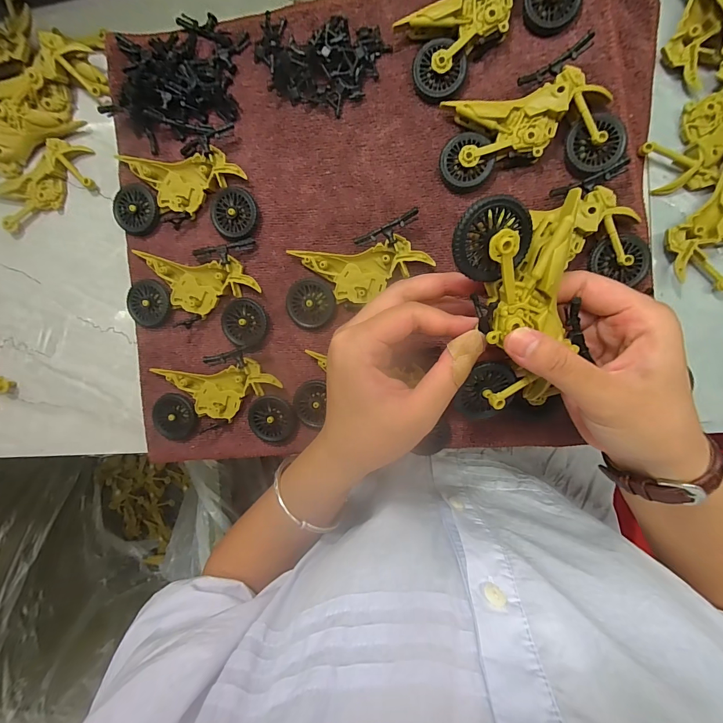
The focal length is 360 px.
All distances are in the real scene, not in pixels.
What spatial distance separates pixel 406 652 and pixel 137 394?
0.897ft

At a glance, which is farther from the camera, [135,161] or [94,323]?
[94,323]

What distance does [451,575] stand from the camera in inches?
7.76

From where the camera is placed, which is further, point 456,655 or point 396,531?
point 396,531

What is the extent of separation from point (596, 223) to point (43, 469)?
83.1cm

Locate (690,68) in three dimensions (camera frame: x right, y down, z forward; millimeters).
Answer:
(216, -193, 239)

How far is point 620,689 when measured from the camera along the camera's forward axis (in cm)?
15.1

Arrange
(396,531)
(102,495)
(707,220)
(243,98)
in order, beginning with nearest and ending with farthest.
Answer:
(396,531) → (707,220) → (243,98) → (102,495)

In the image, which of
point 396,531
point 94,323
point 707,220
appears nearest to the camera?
point 396,531

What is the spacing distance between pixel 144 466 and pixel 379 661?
75.6 cm

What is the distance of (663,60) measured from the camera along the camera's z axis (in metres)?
0.245

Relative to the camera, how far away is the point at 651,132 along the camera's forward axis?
256 millimetres

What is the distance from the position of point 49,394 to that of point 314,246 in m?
0.274

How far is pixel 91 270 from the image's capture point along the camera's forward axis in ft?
0.997

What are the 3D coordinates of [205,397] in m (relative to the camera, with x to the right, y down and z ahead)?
(-0.125, 0.029, 0.291)

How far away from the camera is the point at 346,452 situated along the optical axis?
0.200 metres

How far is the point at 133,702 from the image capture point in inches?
6.18

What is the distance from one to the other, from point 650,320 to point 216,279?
0.913 feet

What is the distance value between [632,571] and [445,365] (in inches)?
6.25

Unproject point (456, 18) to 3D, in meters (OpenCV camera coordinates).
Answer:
(0.063, -0.228, 0.241)

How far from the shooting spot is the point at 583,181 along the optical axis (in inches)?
9.54

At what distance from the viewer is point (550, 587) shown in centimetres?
19.1

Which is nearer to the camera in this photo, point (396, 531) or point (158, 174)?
point (396, 531)
